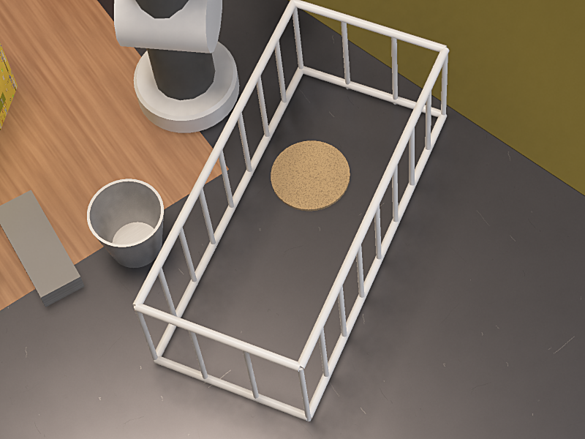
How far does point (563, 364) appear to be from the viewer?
167.3 cm

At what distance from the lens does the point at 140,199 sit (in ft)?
5.74

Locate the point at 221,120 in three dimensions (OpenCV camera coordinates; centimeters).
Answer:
(-8.4, -11.6, 184.2)

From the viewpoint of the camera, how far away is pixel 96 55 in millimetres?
1903

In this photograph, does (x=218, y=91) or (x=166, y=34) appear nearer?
(x=166, y=34)

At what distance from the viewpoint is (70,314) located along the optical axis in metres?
1.74

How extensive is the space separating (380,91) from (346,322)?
297 mm

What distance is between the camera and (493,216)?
1763mm

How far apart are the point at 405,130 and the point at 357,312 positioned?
0.21 m

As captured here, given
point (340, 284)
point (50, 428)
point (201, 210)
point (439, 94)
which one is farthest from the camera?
point (439, 94)

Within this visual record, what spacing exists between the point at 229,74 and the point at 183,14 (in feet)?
0.57

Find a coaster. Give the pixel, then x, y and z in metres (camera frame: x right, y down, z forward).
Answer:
[310,175], at (0.021, -0.050, 1.799)

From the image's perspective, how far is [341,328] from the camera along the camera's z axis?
1.68 meters

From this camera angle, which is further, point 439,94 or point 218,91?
point 439,94

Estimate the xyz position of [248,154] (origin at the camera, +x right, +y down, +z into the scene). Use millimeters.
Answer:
(-49, -73, 1769)

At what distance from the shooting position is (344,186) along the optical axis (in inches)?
70.43

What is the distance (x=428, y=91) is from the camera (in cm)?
167.9

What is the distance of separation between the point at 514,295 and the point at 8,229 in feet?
1.87

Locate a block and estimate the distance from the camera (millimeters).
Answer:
(39, 249), 1754 millimeters
